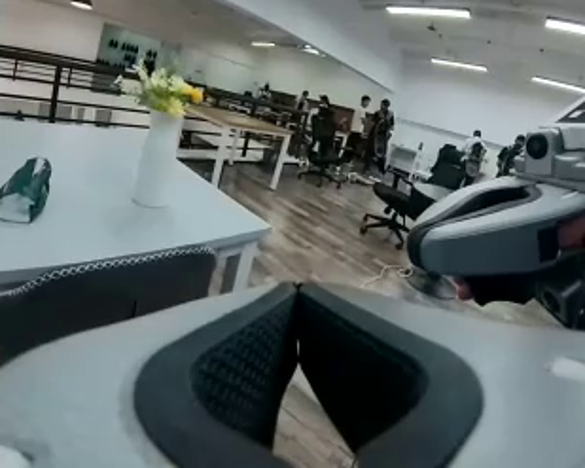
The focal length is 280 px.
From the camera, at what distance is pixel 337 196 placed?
3841 millimetres

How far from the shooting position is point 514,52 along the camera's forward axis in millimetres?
3956

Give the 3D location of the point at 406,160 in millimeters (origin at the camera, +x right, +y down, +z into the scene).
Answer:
(2248, -1369, 5238)

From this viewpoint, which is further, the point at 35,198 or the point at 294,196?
the point at 294,196

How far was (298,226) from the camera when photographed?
105.61 inches

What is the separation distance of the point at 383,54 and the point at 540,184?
238.93 inches

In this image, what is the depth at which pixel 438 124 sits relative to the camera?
4966 mm

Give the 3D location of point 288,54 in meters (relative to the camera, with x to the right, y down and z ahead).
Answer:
(-0.080, -3.340, 4.598)

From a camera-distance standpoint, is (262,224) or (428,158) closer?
(262,224)

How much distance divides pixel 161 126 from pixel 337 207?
9.672 ft

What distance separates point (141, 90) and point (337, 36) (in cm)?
477.6

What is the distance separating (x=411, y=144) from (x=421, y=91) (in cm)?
114.0

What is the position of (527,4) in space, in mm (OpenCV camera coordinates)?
(3501, -3012, 2479)

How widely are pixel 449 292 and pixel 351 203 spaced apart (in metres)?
1.824

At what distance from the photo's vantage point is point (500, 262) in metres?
0.129

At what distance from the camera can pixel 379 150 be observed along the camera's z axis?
16.126 ft

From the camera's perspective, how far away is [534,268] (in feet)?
0.415

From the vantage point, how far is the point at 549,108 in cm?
404.6

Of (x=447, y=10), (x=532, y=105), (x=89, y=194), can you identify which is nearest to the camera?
(x=89, y=194)

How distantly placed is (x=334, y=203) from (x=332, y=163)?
87.2cm

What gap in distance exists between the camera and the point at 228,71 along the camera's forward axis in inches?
176.28

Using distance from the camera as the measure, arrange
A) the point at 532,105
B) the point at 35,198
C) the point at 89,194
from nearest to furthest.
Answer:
1. the point at 35,198
2. the point at 89,194
3. the point at 532,105

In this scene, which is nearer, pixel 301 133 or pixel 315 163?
pixel 315 163
